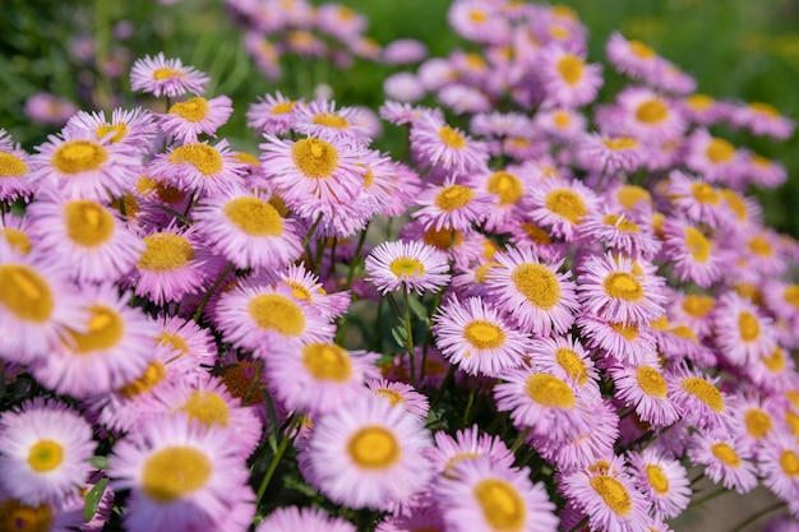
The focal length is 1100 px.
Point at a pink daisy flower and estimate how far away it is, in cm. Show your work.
Pixel: (369, 454)
Endpoints: (308, 456), (421, 454)
Apparent size = sqrt((421 - 308)^2 + (456 - 454)^2) = 113 px
Physical size: about 3.1 cm
Distance from the camera = focal length * physical size / apparent size = 1100 * 3.1 / 113 = 30.2 cm
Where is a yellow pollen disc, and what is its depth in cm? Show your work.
Pixel: (175, 473)
Endpoints: (142, 486), (209, 459)
Apparent size = sqrt((209 - 142)^2 + (486 - 459)^2) = 72 px
Physical size: about 1.9 cm
Distance from the camera = focal length * physical size / apparent size = 1100 * 1.9 / 72 = 29.0 cm
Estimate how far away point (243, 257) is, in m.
0.324
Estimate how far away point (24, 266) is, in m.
0.293
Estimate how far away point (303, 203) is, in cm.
34.9
